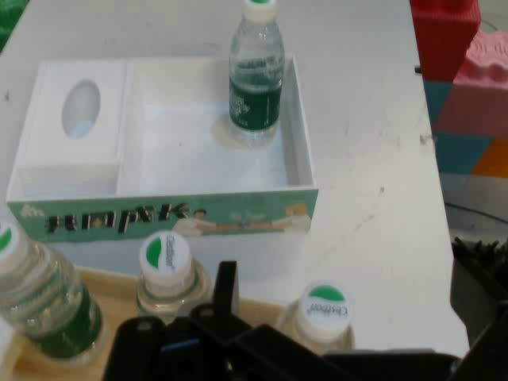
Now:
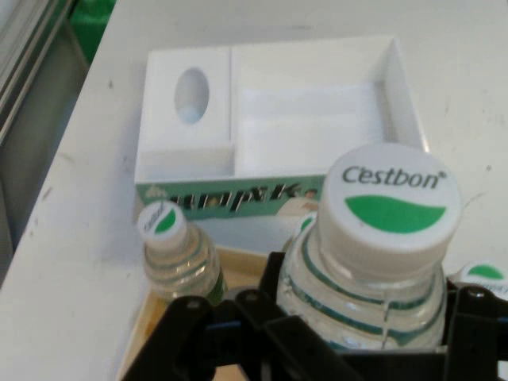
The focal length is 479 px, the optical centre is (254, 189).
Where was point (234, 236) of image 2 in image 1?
[122, 258]
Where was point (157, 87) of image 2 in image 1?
[44, 100]
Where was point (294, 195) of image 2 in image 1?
[183, 216]
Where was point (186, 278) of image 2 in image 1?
[32, 305]
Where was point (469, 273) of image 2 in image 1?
[310, 295]
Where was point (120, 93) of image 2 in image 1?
[14, 105]
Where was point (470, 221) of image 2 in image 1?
[361, 242]
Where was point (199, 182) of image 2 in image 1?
[78, 201]
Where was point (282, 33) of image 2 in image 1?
[191, 51]
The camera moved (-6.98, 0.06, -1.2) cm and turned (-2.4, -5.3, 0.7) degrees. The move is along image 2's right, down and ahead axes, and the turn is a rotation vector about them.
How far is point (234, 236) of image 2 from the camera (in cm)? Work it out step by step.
Same point in image 1: (122, 258)
Lens distortion: small
With the camera's turn undone = (122, 258) rotated by (2.4, 5.3, -0.7) degrees = (170, 238)
Disparity in x = 170 − 234 = -64 px
Pixels from centre = 170 − 254 = -84 px
Depth = (focal length × move right − pixels from centre × move ahead) / disparity = (479 × (-6.98) − (-84) × (-1.2)) / (-64) = (-3343.42 − 100.8) / (-64) = -3444.22 / (-64) = 53.8 cm
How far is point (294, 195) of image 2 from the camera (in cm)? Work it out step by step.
Same point in image 1: (183, 216)
Lens distortion: small
With the camera's turn undone = (183, 216) rotated by (2.4, 5.3, -0.7) degrees = (228, 196)
Disparity in x = 228 − 294 = -66 px
Pixels from centre = 228 − 254 = -26 px
Depth = (focal length × move right − pixels from centre × move ahead) / disparity = (479 × (-6.98) − (-26) × (-1.2)) / (-66) = (-3343.42 − 31.2) / (-66) = -3374.62 / (-66) = 51.1 cm
